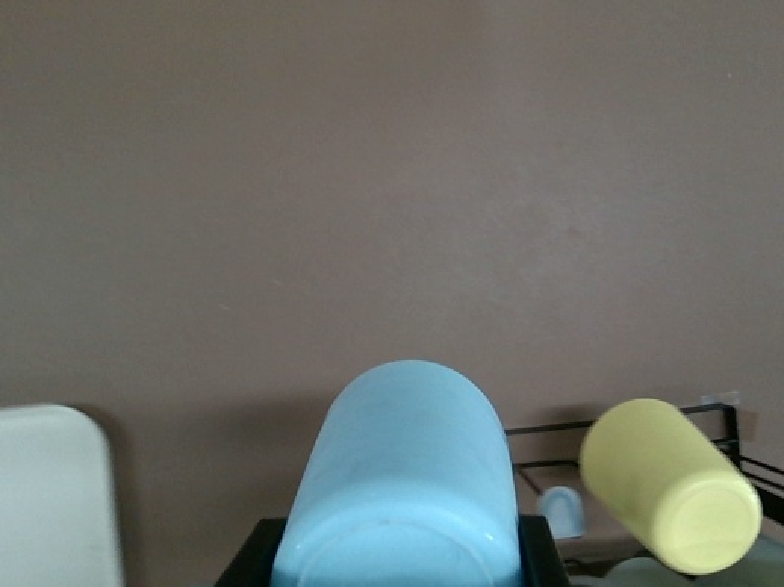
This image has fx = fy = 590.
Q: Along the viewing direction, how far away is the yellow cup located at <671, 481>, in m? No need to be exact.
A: 0.29 m
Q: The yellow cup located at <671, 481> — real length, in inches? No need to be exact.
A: 4 in
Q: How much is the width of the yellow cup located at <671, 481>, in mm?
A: 64 mm
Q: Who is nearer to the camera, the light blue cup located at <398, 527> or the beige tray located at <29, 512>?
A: The light blue cup
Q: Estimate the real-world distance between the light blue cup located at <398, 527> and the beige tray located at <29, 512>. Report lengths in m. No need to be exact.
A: 0.40 m
